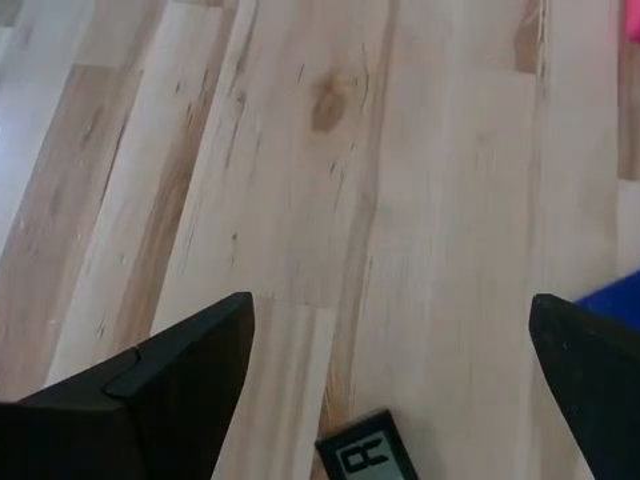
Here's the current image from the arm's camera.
1. How far am I from the small black tile located at x=368, y=458, measured at the fingertips? Roughly is fine. Say it as you would aloud.
four inches
